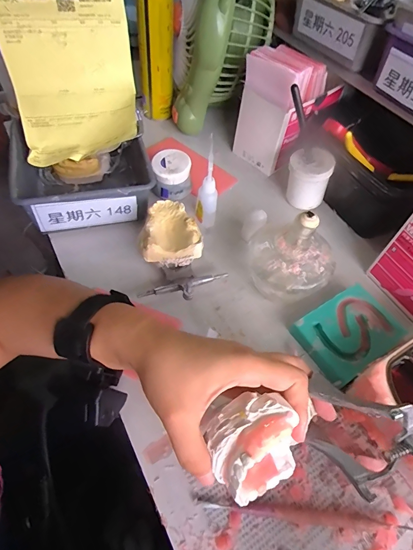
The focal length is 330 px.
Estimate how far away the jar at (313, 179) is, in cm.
44.6
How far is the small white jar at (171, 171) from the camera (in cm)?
43.8
